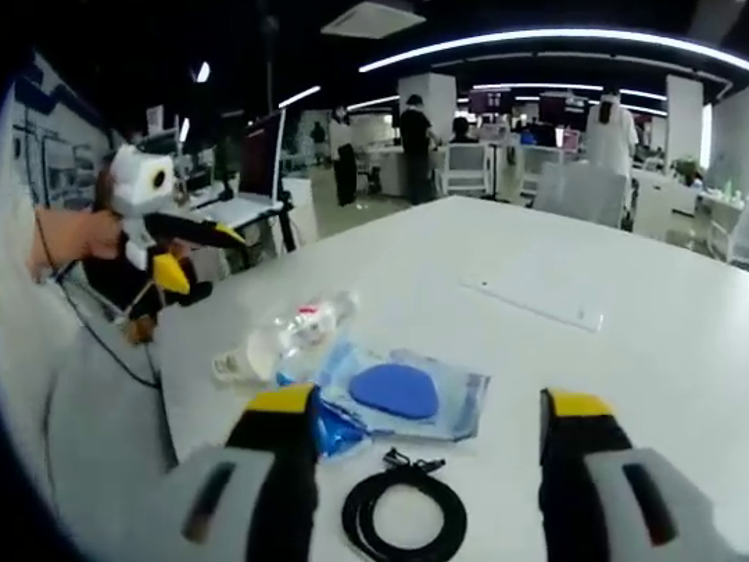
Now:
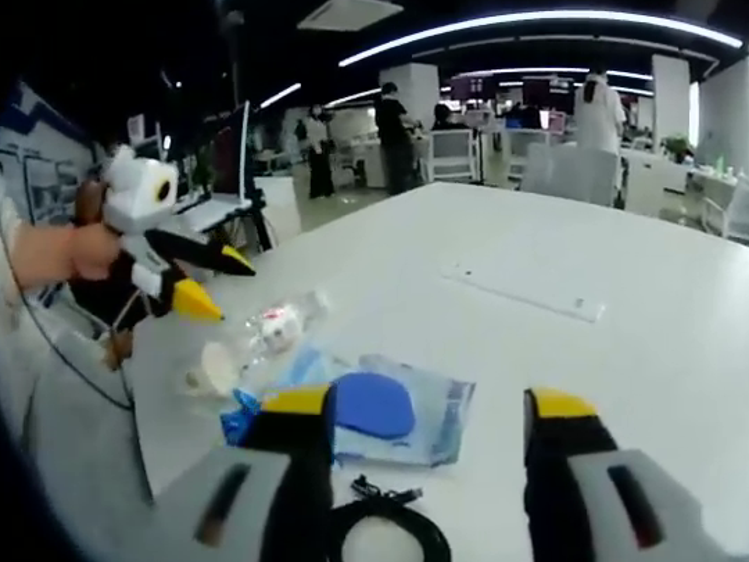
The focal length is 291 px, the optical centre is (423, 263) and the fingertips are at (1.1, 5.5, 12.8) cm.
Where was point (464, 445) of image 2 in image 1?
[482, 426]
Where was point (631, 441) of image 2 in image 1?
[642, 440]
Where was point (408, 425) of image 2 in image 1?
[433, 408]
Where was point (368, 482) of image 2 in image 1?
[398, 453]
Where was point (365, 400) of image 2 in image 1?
[394, 386]
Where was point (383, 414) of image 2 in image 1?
[410, 398]
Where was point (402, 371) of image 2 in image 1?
[427, 363]
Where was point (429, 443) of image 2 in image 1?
[451, 423]
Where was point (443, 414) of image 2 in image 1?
[463, 399]
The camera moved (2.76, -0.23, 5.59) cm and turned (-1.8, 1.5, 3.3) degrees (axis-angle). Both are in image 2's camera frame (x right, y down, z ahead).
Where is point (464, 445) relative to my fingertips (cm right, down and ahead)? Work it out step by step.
In image 1: (482, 426)
Lens distortion: too large to triangulate
Estimated depth: about 23.3 cm
Right of the camera: about 3.8 cm
Down from the camera: about 17.1 cm
Offset = (right, down, depth) - fingertips = (3.8, 17.1, 23.3) - (1.1, 5.5, 12.8) = (2.7, 11.6, 10.5) cm
Would closing now pinch that exact spot? no
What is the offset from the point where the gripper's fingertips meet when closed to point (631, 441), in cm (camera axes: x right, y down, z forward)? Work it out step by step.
In image 1: (642, 440)
Lens distortion: too large to triangulate
Estimated depth: about 19.2 cm
Right of the camera: about 20.7 cm
Down from the camera: about 17.7 cm
Offset = (right, down, depth) - fingertips = (20.7, 17.7, 19.2) - (1.1, 5.5, 12.8) = (19.6, 12.2, 6.4) cm
Would closing now pinch that exact spot? no
